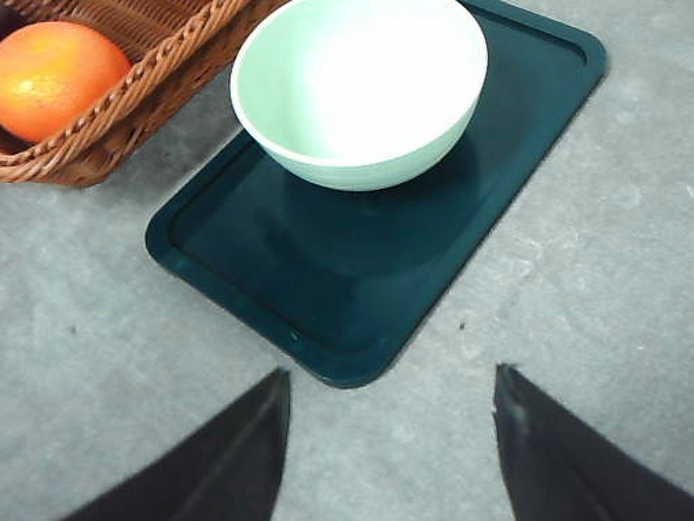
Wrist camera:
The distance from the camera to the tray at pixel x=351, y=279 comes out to 32.6 cm.
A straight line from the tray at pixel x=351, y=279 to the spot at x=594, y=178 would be 14.6 cm long.
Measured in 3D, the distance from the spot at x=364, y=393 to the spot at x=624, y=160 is 19.4 cm.
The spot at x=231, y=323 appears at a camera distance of 33.0 cm.
